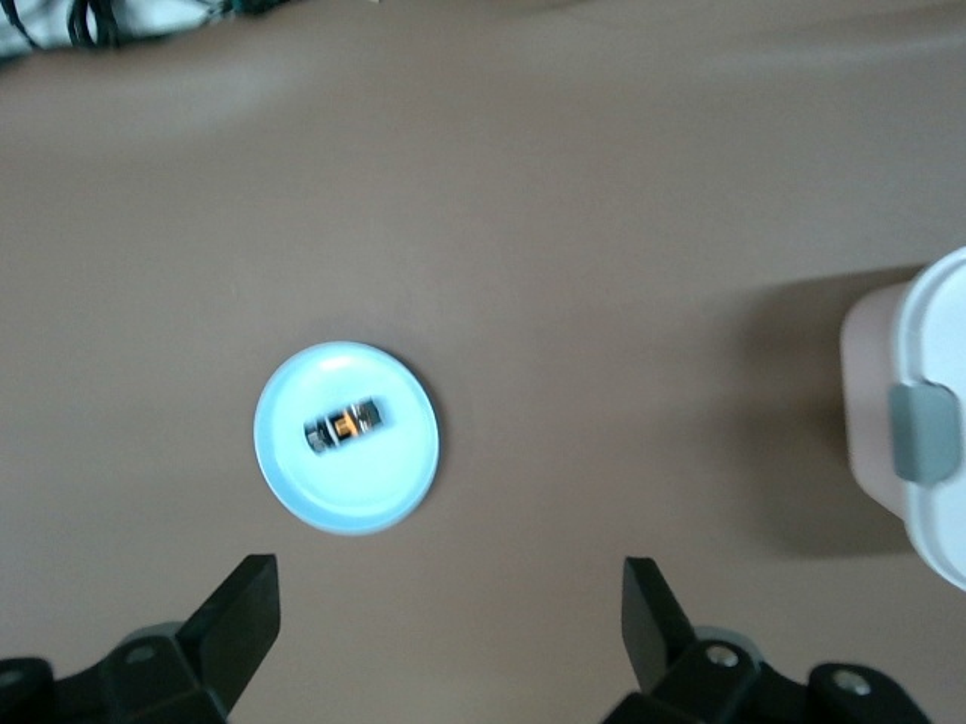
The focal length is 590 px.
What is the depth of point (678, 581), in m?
0.555
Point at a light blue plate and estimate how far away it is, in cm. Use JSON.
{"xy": [356, 489], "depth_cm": 58.3}
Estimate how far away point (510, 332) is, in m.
0.554
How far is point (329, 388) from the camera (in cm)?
57.5
